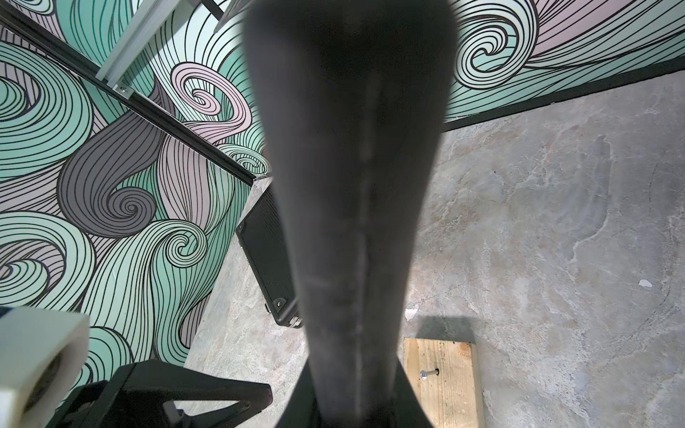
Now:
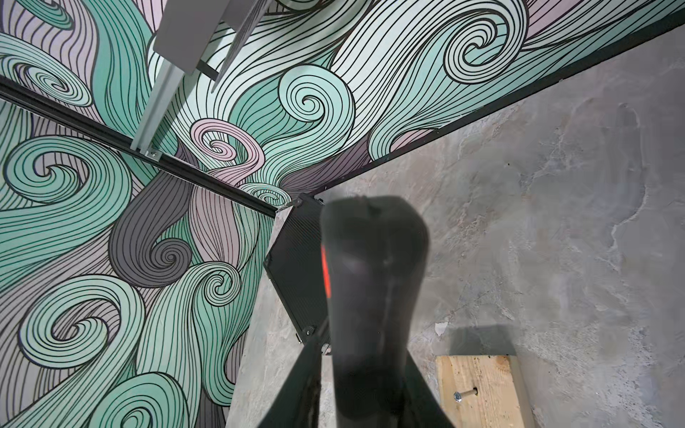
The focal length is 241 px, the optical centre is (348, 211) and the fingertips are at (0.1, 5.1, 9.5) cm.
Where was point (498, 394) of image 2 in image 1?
[457, 376]
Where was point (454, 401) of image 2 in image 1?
[416, 379]
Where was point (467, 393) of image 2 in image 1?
[429, 373]
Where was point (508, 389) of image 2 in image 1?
[467, 372]
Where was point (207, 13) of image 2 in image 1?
out of view
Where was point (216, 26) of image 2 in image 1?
out of view
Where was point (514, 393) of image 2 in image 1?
[472, 376]
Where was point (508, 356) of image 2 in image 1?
[470, 344]
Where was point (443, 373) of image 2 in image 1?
[409, 353]
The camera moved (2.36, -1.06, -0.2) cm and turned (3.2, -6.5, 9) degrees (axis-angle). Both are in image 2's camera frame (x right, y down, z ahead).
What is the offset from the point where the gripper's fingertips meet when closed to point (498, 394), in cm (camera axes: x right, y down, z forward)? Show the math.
Same point in image 1: (457, 376)
Lens distortion: small, but non-square pixels can throw off triangulation
Depth ≈ 23.5 cm
Right of the camera ≈ 14.6 cm
Down from the camera ≈ 16.7 cm
From the fingertips = (right, down, depth) - fingertips = (14.6, 16.7, 23.5) - (0.1, 5.1, 9.5) = (14.5, 11.6, 14.0) cm
Between the fingers? no
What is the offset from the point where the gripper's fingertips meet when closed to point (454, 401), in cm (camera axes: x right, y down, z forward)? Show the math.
Same point in image 1: (416, 379)
Lens distortion: small, but non-square pixels can throw off triangulation
Depth ≈ 25.6 cm
Right of the camera ≈ 11.2 cm
Down from the camera ≈ 18.9 cm
From the fingertips = (right, down, depth) - fingertips = (11.2, 18.9, 25.6) - (0.1, 5.1, 9.5) = (11.1, 13.8, 16.1) cm
Between the fingers? no
